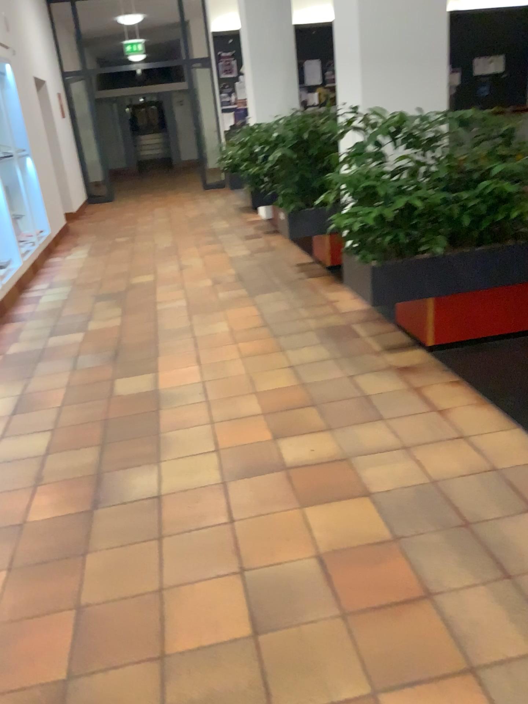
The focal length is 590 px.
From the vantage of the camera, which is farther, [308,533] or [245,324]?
[245,324]

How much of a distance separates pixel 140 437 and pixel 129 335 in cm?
145

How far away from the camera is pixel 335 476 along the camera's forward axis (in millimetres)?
2232

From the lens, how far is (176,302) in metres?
4.57

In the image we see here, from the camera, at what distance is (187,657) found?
5.10 feet

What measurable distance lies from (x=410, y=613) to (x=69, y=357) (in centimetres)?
278

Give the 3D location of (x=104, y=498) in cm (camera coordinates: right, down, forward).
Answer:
(-61, 60, 227)

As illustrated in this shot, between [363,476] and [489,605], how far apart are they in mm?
698

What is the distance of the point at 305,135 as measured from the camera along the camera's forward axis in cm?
468

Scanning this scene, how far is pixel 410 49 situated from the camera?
3543 mm

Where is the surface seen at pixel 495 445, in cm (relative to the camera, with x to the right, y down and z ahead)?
(91, 40, 229)

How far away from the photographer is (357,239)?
3.08 metres

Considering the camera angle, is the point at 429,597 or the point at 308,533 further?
the point at 308,533

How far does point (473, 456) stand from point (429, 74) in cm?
252

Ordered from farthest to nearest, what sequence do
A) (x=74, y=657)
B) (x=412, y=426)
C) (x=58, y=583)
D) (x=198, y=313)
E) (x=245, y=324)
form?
1. (x=198, y=313)
2. (x=245, y=324)
3. (x=412, y=426)
4. (x=58, y=583)
5. (x=74, y=657)

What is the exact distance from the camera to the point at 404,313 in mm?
3441

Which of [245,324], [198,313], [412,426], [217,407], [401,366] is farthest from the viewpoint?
[198,313]

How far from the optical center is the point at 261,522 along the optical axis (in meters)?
2.03

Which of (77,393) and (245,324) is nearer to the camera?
(77,393)

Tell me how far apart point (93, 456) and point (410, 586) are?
147 centimetres

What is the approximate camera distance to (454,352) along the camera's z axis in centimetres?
317

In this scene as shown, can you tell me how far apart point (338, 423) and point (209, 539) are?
86cm

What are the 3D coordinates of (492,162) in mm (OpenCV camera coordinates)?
(1146, -909, 2924)
